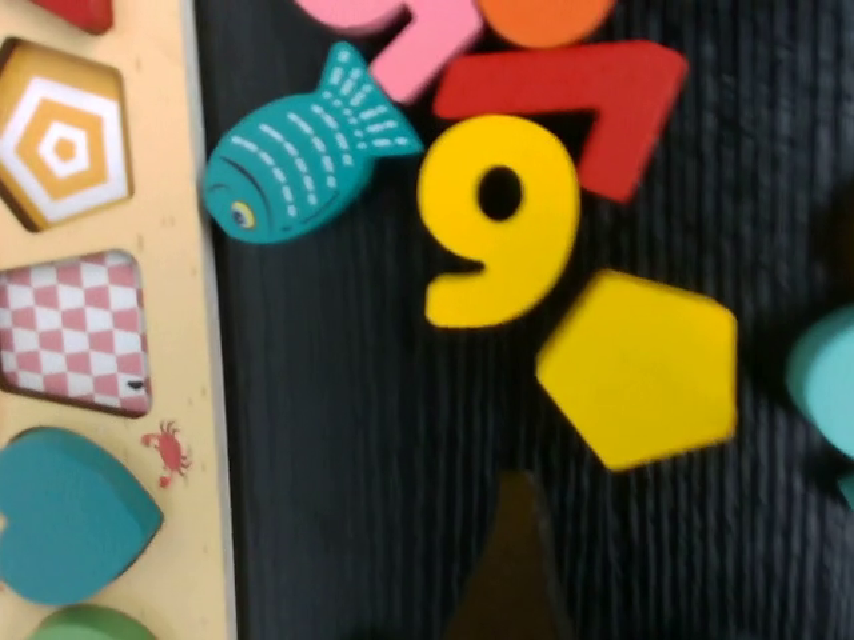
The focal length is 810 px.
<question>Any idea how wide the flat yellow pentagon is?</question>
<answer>1.3 inches</answer>
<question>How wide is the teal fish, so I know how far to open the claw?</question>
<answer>0.9 inches</answer>
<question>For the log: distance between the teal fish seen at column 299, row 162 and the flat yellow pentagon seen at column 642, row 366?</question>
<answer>2.8 inches</answer>
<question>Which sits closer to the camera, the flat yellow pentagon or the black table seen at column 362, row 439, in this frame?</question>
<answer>The flat yellow pentagon</answer>
